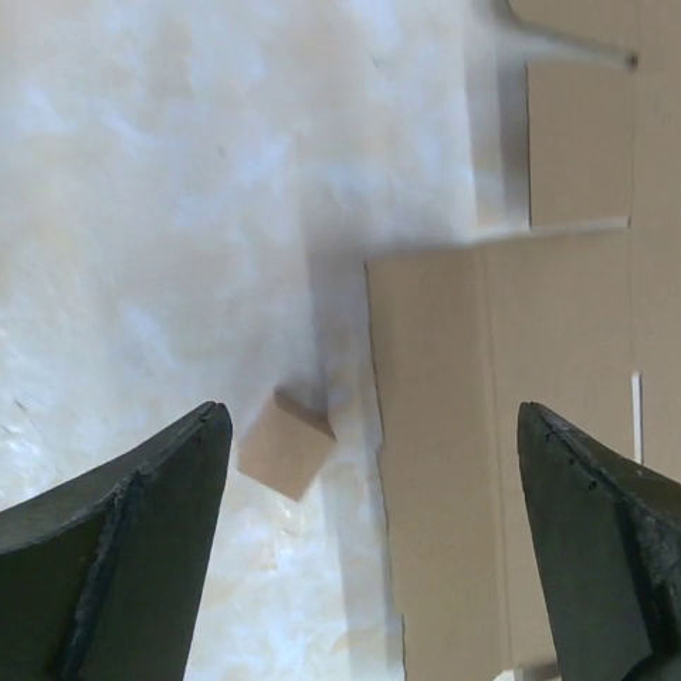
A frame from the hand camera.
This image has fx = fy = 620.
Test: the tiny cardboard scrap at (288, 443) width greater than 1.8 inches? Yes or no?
no
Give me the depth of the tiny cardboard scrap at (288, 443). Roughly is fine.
8 inches
